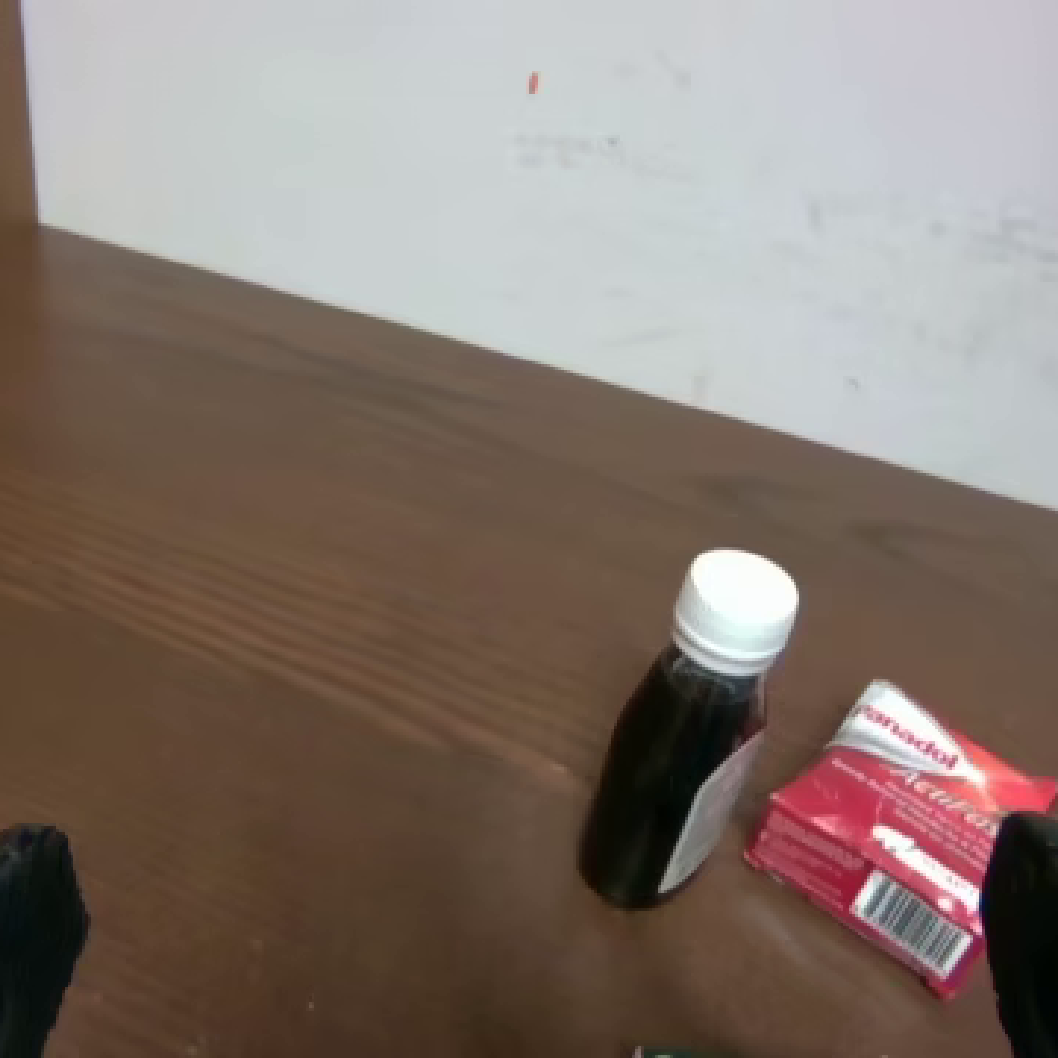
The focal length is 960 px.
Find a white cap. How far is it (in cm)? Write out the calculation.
Location: (733, 615)
Edges: (715, 671), (754, 554)
Span in the image = sqrt((754 - 715)^2 + (671 - 554)^2) = 123 px
Physical span ≈ 3.3 cm
Distance from the camera = focal length * physical span / span in the image = 960 * 3.3 / 123 = 25.8 cm
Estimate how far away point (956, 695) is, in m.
0.408
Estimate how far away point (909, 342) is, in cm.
55.5
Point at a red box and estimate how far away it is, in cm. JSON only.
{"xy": [877, 833], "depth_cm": 28.6}
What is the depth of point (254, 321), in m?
0.616
